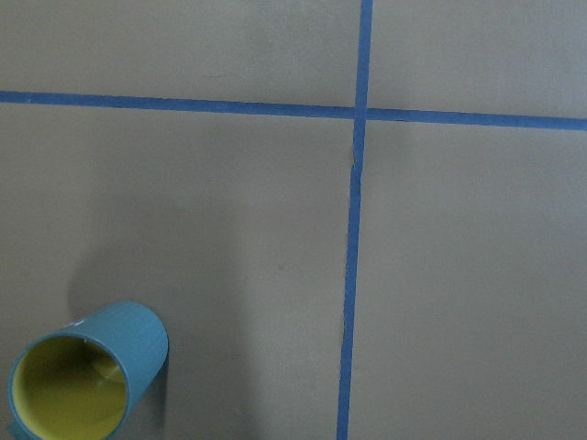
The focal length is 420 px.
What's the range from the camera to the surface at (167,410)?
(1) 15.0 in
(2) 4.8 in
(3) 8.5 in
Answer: 1
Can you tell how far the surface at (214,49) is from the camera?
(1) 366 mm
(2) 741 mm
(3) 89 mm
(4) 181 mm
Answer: 1
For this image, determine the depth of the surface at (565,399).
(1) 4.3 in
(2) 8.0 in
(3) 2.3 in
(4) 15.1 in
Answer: 4
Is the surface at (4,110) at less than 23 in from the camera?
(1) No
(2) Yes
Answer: 2
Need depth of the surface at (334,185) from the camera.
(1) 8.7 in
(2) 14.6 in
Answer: 2
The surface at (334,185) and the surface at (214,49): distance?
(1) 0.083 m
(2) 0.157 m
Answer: 2
